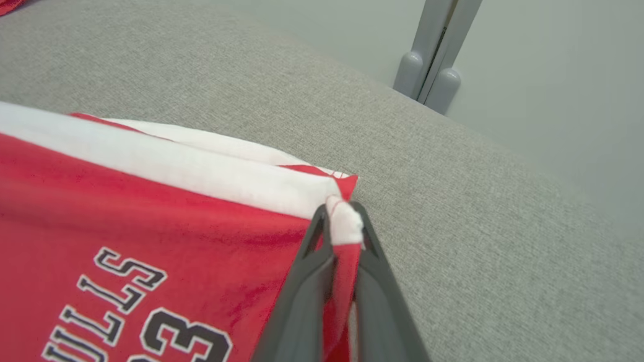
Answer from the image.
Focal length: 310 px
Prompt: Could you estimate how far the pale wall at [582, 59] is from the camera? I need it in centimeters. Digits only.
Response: 37.8

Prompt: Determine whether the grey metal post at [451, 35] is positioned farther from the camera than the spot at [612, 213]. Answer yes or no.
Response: Yes.

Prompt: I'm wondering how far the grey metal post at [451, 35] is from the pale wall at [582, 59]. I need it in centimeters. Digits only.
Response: 17.4

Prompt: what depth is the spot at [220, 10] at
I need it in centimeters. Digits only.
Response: 32.0

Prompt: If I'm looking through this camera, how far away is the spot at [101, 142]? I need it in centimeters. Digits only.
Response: 14.3

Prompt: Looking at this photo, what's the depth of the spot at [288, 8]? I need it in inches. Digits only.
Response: 24.5

